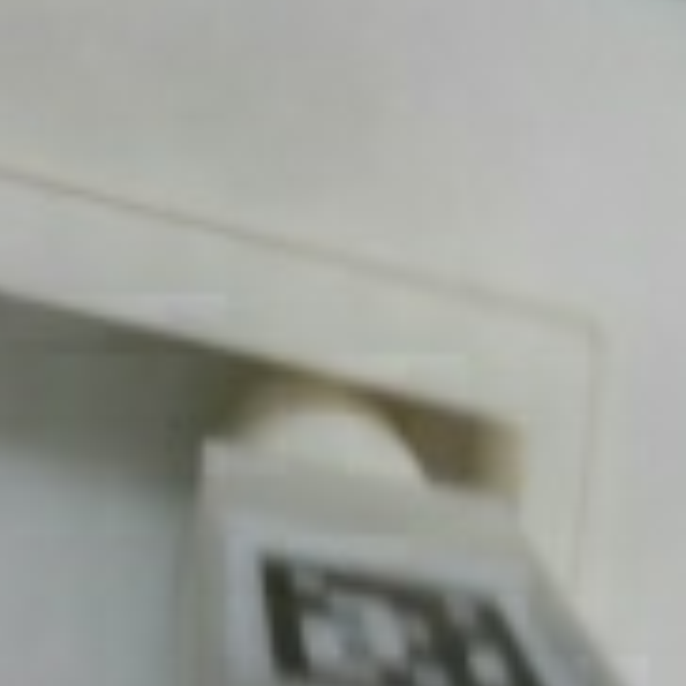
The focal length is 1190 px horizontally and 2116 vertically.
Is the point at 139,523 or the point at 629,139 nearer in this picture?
the point at 629,139

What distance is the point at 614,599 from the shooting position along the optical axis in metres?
0.127

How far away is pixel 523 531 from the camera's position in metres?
0.125

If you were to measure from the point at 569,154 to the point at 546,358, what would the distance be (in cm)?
1.2

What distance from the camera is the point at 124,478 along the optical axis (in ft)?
0.477

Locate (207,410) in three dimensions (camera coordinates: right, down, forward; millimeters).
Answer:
(-17, 5, 146)

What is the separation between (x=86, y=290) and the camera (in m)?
0.119

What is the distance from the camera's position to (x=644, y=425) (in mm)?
126

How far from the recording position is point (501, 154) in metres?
0.123

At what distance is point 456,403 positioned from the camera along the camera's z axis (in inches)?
4.89

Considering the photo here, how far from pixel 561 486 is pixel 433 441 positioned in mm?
14

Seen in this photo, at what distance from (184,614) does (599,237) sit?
0.057 m

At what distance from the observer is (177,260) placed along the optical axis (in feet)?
0.392

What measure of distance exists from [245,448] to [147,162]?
0.023 meters

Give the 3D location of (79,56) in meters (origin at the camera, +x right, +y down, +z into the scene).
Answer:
(-0.026, -0.016, 0.117)

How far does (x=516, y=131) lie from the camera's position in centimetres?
12.3

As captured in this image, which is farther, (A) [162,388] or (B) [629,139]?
(A) [162,388]

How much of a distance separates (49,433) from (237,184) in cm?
3.8

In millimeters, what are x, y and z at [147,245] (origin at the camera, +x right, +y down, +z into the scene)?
(-20, -6, 119)

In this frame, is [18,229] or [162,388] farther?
[162,388]

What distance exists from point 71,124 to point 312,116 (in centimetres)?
2.4
